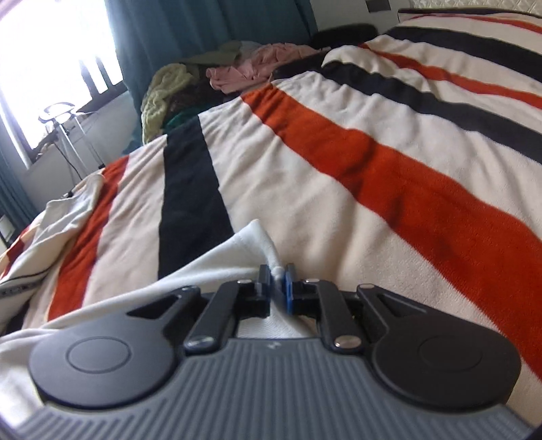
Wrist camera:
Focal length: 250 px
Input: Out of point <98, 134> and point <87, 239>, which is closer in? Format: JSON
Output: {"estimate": "point <87, 239>"}
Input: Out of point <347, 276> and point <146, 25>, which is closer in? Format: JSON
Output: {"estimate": "point <347, 276>"}
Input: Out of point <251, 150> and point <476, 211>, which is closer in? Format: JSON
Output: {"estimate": "point <476, 211>"}
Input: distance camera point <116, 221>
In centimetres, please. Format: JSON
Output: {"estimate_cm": 33.7}
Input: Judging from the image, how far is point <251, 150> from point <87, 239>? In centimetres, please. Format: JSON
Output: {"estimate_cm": 30.4}
